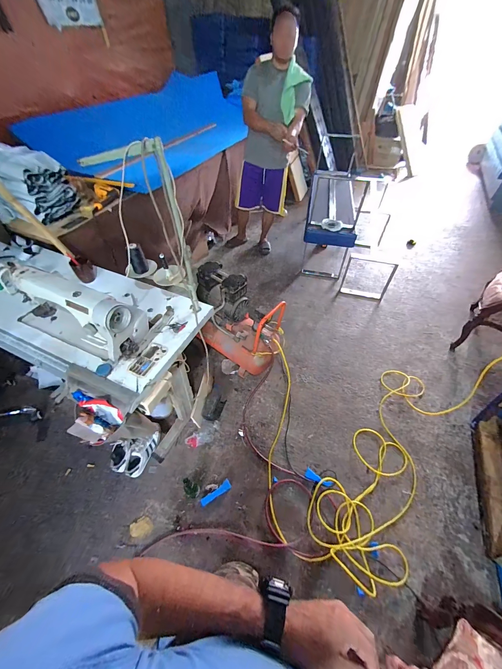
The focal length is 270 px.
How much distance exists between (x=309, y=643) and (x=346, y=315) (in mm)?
2052

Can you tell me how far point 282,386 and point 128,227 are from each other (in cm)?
145.3

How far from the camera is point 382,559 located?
3.807 ft

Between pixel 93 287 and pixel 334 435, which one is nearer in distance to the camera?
pixel 93 287

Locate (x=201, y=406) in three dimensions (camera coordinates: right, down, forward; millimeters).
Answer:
(-291, 423, 1560)

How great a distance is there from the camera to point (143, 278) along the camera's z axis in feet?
3.530

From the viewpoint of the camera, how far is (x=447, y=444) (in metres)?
1.529

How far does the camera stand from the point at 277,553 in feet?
3.862

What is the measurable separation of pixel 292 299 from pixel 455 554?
1.815 metres

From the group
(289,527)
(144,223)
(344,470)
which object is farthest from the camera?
(144,223)

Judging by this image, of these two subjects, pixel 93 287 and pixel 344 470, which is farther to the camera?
pixel 344 470

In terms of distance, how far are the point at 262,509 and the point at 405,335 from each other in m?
1.601

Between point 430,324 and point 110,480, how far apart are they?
244.0 centimetres

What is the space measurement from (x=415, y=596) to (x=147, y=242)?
2.372 meters

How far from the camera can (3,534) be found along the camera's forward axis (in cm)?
132.2

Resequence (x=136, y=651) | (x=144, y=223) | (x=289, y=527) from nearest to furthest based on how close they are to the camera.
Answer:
1. (x=136, y=651)
2. (x=289, y=527)
3. (x=144, y=223)

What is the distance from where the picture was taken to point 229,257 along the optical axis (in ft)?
9.043

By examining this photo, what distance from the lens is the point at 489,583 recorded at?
1.114 meters

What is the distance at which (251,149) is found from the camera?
2.144 m

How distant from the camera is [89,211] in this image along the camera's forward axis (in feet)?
4.985

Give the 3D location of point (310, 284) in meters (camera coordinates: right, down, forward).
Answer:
(0.543, -0.457, 2.431)

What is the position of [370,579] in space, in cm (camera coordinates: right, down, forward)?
(50.5, 103.2, 112.1)

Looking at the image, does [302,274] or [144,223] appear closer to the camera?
[144,223]
